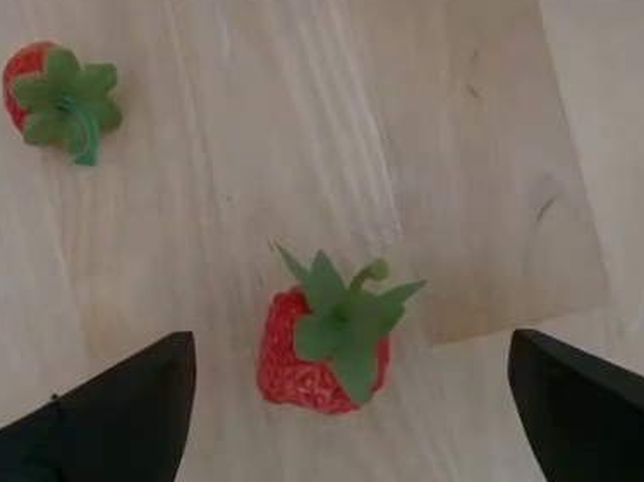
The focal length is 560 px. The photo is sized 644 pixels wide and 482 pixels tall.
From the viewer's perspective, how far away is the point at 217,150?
15.1 cm

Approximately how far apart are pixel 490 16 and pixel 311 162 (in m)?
0.06

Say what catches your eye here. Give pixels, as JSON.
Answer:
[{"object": "red strawberry", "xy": [322, 350]}]

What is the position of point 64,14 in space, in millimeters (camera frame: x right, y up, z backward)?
(-73, 64, -155)

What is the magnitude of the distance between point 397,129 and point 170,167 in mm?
62

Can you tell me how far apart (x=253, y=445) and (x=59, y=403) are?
0.282 feet

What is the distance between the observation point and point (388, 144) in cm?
14.9

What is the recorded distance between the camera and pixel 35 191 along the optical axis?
6.07 inches

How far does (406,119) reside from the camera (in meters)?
0.15

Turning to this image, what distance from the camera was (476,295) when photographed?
146 mm

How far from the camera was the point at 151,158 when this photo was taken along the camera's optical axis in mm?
152

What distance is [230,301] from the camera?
0.492ft

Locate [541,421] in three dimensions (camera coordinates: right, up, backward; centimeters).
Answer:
(3.7, -3.0, -9.4)

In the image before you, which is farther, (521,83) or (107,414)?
(521,83)

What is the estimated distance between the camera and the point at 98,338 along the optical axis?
5.99 inches

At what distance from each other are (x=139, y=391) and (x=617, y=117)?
0.436 feet

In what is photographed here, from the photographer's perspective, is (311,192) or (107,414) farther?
(311,192)
